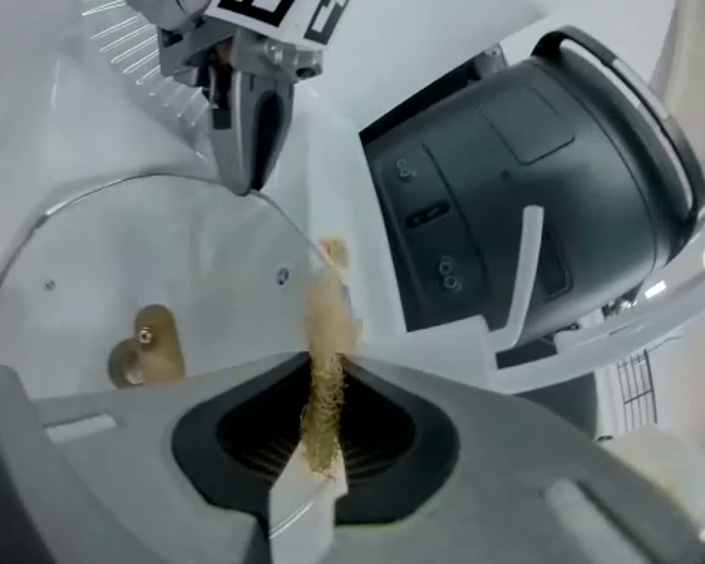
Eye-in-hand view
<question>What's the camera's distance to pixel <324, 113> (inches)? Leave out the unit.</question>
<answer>12.9</answer>
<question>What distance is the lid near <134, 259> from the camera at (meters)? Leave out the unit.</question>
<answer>0.173</answer>
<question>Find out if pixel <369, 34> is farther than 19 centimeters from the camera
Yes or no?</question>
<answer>Yes</answer>
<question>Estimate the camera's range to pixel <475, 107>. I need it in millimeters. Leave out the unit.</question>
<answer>351</answer>
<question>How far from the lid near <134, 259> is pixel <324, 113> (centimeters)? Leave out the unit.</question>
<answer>37.2</answer>
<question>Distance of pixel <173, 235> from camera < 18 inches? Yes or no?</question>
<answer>Yes</answer>
